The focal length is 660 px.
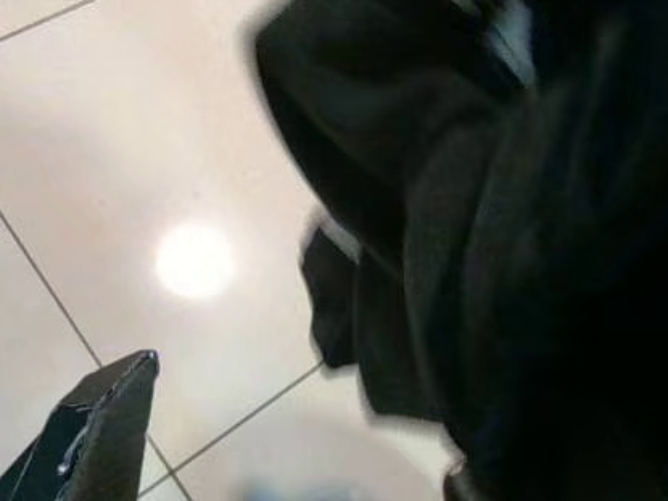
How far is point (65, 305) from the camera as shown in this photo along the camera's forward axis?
66.3 centimetres

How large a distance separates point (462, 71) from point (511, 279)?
55 mm

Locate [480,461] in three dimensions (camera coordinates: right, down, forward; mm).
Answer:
(21, 30, 93)

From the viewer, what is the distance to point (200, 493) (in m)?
0.639

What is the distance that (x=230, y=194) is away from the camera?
74.1 cm

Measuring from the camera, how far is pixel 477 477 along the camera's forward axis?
0.096 m

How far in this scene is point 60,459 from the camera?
7.5 cm

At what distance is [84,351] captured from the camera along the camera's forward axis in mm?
652

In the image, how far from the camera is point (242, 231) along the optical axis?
73.1cm

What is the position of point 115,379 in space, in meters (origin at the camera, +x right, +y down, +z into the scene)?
(-0.033, 0.019, 0.095)

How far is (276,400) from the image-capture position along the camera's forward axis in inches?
26.92

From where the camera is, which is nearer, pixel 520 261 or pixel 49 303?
pixel 520 261

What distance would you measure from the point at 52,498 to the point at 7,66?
2.554 ft

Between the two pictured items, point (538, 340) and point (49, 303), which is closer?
point (538, 340)

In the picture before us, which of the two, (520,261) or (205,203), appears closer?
(520,261)

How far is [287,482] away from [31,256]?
1.183ft

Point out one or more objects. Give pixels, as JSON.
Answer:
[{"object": "cloth", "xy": [583, 237]}]
